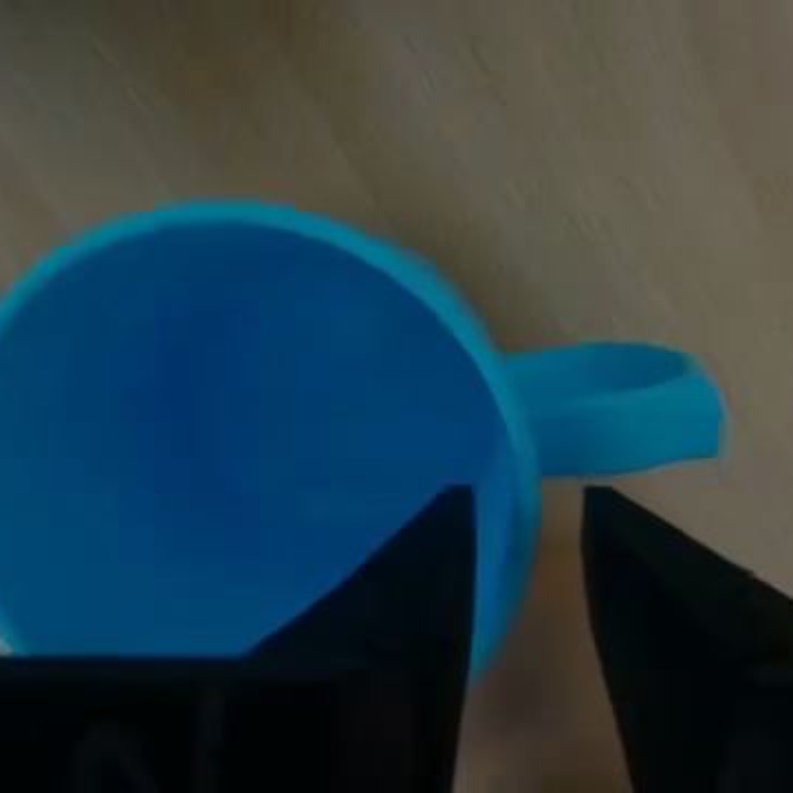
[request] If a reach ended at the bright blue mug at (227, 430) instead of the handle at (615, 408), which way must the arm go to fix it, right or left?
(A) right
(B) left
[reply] (A) right
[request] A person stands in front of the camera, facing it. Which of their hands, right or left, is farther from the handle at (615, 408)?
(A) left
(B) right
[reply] (B) right
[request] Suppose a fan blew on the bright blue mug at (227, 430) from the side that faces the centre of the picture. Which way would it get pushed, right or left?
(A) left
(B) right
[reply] (A) left
